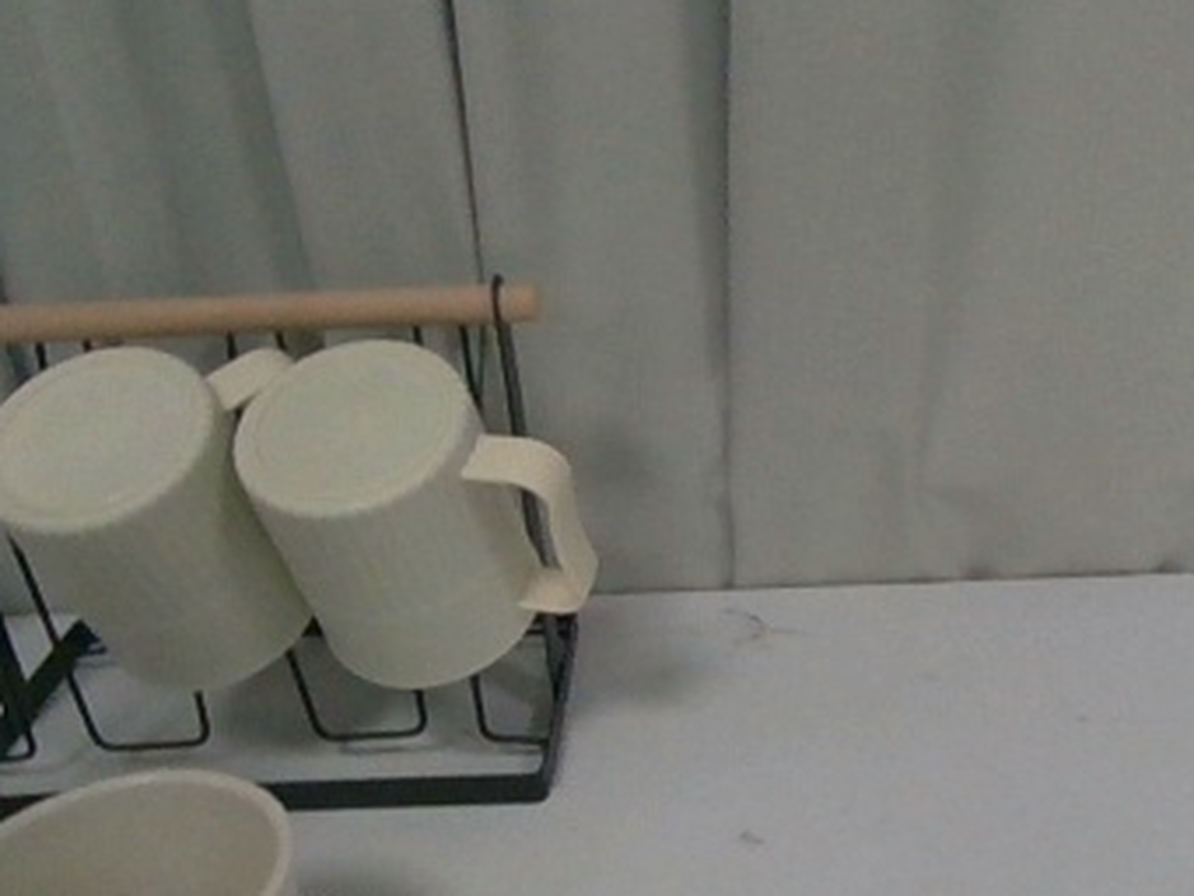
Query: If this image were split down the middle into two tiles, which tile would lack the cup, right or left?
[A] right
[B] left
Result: A
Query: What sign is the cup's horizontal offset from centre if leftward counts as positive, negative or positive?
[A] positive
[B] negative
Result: A
